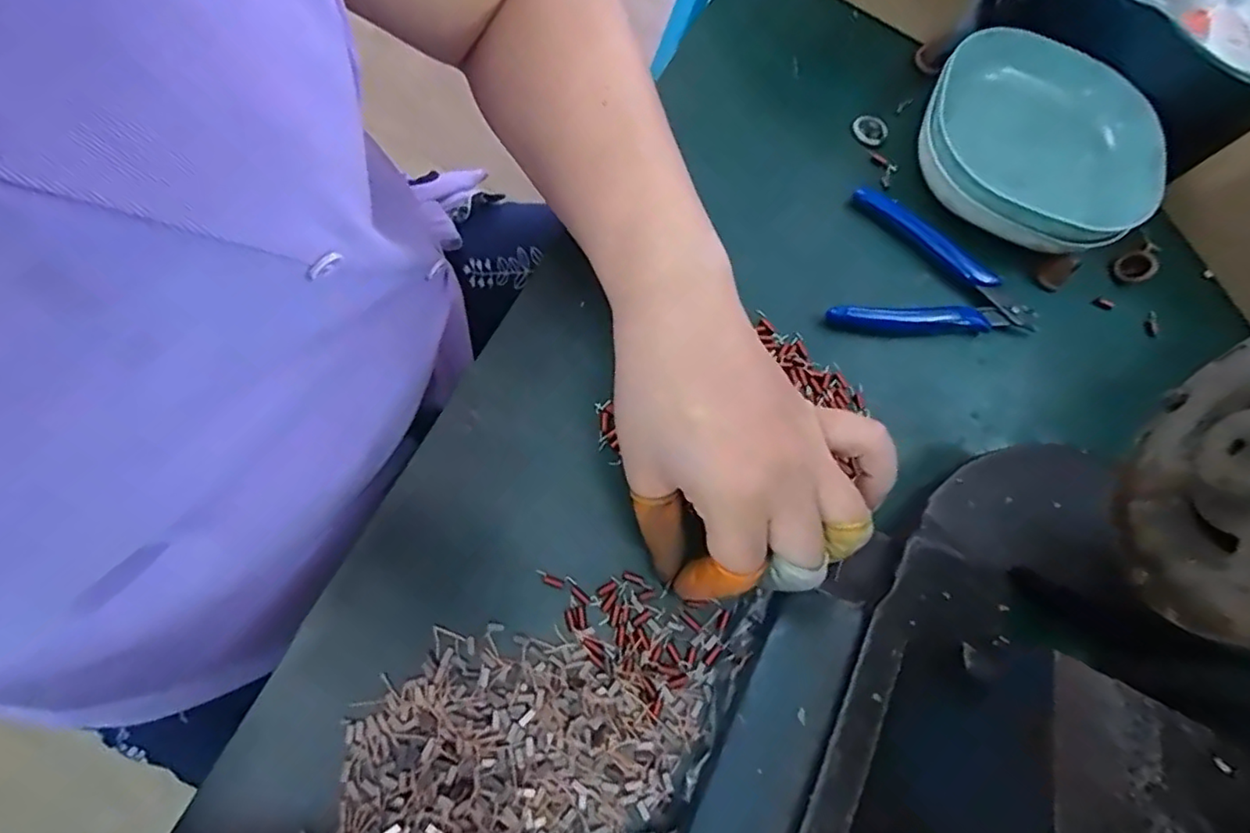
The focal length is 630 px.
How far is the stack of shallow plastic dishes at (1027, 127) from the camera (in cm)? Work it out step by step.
Opposite edges: (918, 140), (1165, 141)
Actual size parallel to the image plane ≈ 14.7 cm
Size in the image = √((1165 − 918)² + (141 − 140)²) = 247 px
Distance from the camera = focal length × actual size ÷ size in the image = 630 × 14.7 ÷ 247 = 37.5 cm
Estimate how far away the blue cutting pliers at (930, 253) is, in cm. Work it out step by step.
Opposite edges: (827, 324), (1033, 326)
Actual size parallel to the image plane ≈ 11.6 cm
Size in the image = √((1033 − 827)² + (326 − 324)²) = 206 px
Distance from the camera = focal length × actual size ÷ size in the image = 630 × 11.6 ÷ 206 = 35.5 cm
